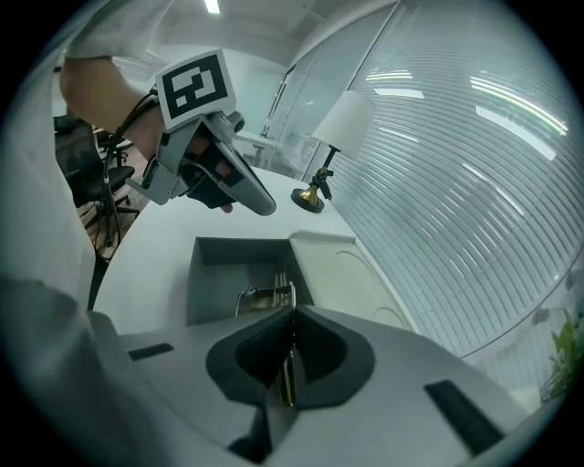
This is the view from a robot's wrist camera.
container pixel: [214, 275]
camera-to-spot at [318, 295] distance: 142 mm
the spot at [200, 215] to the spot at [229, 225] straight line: 65 mm
